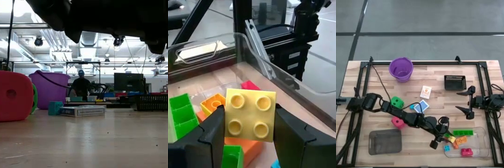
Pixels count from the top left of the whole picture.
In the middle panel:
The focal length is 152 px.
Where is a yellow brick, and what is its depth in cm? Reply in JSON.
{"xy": [250, 116], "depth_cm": 9.8}
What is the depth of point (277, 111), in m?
0.09
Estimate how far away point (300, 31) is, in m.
0.49
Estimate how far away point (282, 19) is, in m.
1.74
